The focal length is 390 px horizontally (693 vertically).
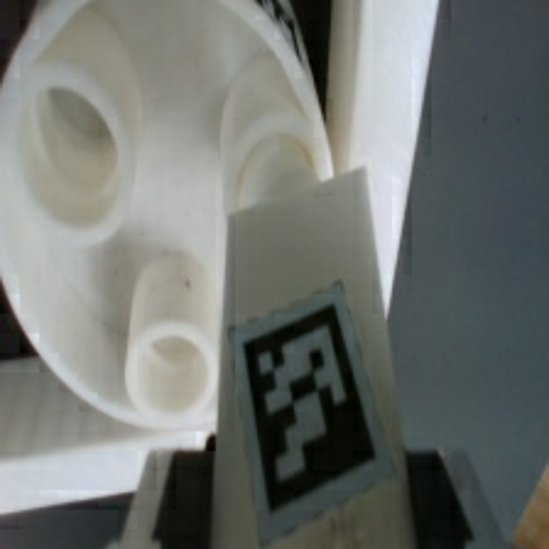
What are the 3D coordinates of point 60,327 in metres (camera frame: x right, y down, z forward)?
(-0.074, 0.011, 0.131)

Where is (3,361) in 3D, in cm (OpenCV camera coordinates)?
(-11.8, 2.2, 16.7)

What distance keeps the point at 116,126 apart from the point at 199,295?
4.9 centimetres

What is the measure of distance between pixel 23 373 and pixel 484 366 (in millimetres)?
229

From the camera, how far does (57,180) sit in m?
0.112

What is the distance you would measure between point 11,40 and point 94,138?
2.8 cm

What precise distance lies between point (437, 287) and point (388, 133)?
0.090 m

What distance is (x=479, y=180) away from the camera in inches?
6.51

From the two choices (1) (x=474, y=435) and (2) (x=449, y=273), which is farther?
(1) (x=474, y=435)

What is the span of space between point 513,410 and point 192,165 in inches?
8.47

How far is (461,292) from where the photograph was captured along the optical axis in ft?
0.626

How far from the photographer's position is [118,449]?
0.502ft

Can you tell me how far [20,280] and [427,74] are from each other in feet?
0.464

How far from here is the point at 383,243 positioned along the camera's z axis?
0.430ft

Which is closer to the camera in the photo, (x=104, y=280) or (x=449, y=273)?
(x=104, y=280)

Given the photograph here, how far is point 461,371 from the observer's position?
21.6 centimetres

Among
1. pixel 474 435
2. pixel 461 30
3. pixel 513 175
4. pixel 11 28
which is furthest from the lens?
pixel 474 435

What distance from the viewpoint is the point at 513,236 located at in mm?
181

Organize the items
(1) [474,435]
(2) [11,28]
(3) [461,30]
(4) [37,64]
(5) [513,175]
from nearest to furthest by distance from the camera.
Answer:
(4) [37,64], (2) [11,28], (3) [461,30], (5) [513,175], (1) [474,435]

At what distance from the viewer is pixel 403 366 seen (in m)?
0.206

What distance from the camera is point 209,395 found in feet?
0.496

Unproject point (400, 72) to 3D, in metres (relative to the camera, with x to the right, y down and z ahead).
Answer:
(0.034, -0.031, 0.107)
